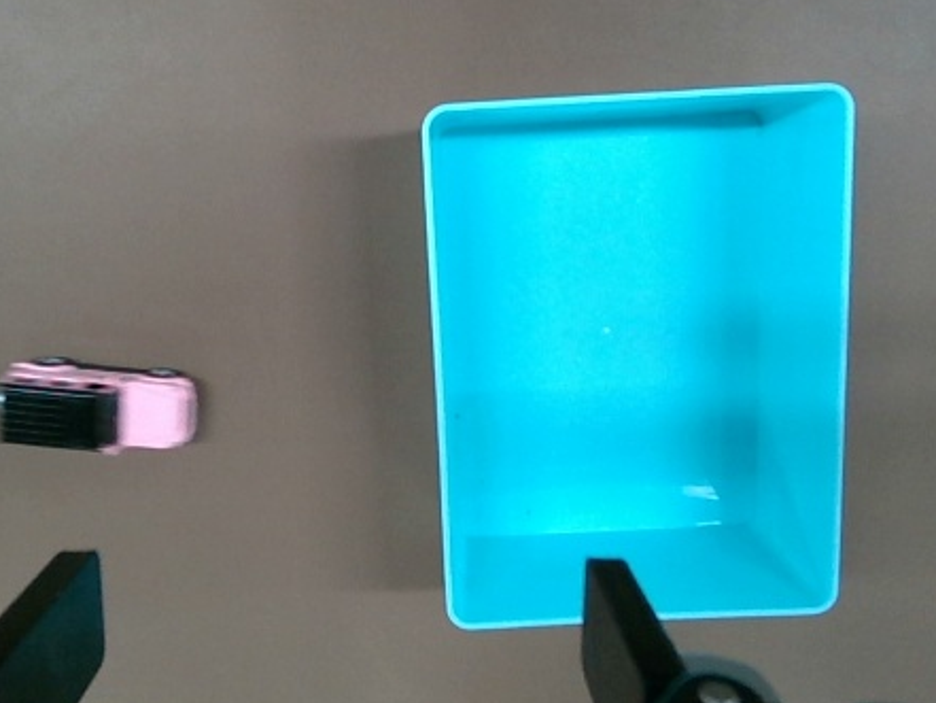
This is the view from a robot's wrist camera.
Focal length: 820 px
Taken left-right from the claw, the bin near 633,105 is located 15 cm to the right.
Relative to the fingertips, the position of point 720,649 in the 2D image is lower.
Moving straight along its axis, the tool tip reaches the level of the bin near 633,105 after 33 cm.
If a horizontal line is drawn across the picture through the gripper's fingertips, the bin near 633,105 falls above it.
